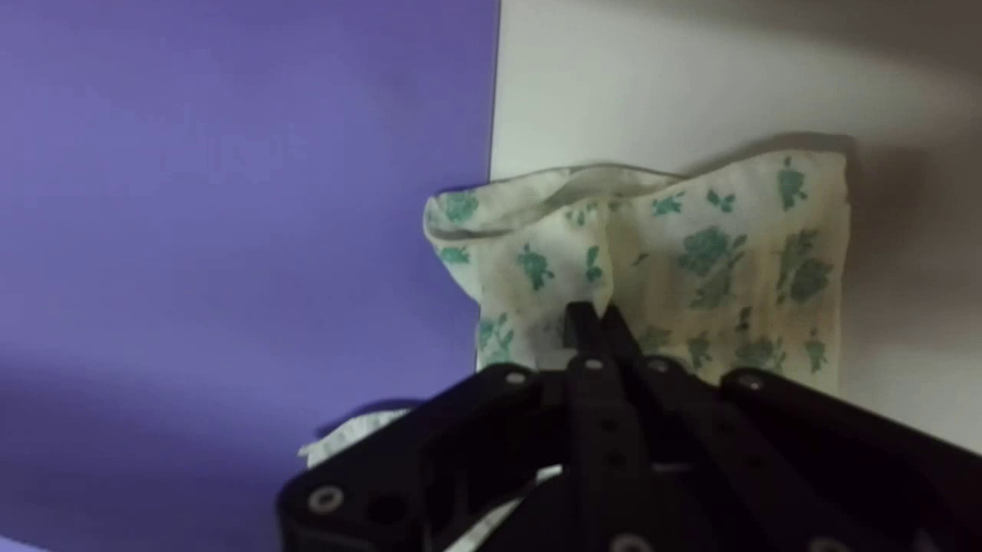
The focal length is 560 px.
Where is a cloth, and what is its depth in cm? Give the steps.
Pixel: (721, 264)
Opposite edges: (433, 245), (840, 274)
Size in the image = √((840 − 433)² + (274 − 245)²) = 408 px
Physical size ≈ 13.9 cm
Depth = focal length × physical size ÷ size in the image = 560 × 13.9 ÷ 408 = 19.1 cm
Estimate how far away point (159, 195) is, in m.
0.205
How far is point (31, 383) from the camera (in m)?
0.225
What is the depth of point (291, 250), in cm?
20.9
